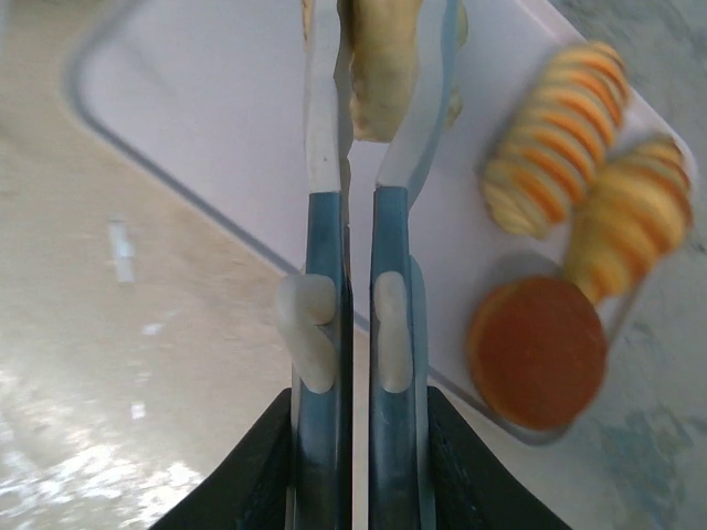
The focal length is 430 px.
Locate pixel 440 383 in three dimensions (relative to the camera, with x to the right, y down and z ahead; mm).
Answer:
(56, 78, 278)

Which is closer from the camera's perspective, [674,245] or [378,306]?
[378,306]

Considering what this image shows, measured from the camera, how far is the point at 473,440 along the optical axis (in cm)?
6.9

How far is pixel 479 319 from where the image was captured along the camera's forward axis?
271 mm

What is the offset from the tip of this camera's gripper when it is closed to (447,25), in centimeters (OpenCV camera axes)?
(2.0, -8.7, 0.3)

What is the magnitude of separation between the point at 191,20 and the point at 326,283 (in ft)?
0.78

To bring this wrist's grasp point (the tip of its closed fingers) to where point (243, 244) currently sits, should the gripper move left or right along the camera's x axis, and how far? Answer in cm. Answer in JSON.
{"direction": "left", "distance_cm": 6.5}

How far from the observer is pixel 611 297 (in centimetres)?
29.8

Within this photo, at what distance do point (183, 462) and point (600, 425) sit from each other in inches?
11.25

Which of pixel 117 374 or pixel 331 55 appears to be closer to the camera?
pixel 331 55

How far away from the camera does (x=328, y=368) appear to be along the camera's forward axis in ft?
0.25

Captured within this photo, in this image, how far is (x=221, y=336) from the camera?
0.24 meters

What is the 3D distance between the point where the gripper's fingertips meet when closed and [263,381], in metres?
0.17

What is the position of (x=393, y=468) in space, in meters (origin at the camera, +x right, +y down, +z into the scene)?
(0.007, 0.034, 0.071)

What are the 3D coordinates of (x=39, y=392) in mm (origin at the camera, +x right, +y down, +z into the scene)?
(-161, 67, 219)

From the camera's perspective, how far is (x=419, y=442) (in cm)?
7.4

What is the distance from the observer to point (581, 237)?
297mm

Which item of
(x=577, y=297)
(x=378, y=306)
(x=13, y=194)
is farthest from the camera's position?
(x=577, y=297)

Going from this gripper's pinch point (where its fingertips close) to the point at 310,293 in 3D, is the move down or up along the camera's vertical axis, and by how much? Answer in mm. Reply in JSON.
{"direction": "up", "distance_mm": 27}

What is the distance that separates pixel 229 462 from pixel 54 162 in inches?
9.08

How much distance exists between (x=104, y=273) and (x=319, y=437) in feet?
0.67

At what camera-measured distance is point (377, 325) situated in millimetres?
78

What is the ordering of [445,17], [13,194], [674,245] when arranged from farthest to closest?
[674,245] → [13,194] → [445,17]

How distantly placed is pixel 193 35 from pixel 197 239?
0.12m

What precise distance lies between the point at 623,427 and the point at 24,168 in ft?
1.39

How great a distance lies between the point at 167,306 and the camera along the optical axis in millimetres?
239
